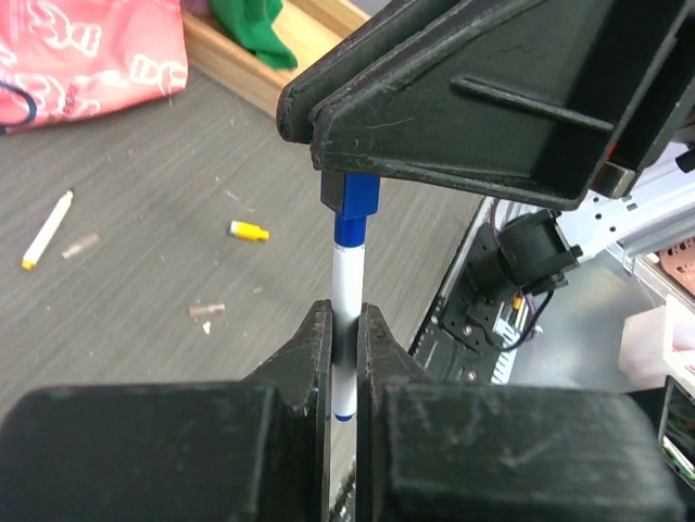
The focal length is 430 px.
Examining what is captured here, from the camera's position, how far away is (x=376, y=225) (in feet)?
1.80

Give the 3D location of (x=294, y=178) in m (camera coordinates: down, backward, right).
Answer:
(-0.103, -0.522, -0.065)

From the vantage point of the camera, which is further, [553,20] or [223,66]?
[223,66]

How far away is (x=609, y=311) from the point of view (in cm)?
68.3

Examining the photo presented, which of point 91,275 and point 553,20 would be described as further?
point 91,275

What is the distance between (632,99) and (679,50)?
0.081 feet

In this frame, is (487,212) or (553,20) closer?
(553,20)

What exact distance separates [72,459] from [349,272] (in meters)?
0.10

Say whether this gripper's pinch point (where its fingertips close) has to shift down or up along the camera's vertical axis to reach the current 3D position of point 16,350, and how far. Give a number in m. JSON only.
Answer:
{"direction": "down", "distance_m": 0.053}

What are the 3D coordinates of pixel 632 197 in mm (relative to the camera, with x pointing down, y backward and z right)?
(-64, -411, 278)

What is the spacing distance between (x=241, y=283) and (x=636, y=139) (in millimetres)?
376

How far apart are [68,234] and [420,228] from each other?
1.327 ft

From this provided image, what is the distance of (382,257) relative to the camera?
1.744 feet

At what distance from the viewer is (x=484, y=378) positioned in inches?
20.39

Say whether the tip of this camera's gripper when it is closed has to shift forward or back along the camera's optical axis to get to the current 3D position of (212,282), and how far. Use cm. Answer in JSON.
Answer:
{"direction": "forward", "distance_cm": 27.6}

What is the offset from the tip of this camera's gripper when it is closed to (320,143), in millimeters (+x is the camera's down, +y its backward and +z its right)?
(-42, 61, -3)

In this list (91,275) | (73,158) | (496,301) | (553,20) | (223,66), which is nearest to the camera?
(553,20)

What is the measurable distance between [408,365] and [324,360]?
18 millimetres

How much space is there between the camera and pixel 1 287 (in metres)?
0.35

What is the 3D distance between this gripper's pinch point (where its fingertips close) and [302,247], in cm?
34.3

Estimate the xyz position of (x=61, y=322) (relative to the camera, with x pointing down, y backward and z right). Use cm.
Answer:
(5.0, -35.6, -24.2)

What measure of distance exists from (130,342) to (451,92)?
1.201 ft

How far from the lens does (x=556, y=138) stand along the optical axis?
0.12m

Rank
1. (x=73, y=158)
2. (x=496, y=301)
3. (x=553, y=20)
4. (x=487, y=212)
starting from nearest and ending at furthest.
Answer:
(x=553, y=20)
(x=73, y=158)
(x=496, y=301)
(x=487, y=212)

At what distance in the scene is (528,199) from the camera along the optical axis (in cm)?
11.4

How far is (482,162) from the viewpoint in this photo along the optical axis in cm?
11.2

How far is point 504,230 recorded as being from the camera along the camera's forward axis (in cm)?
48.2
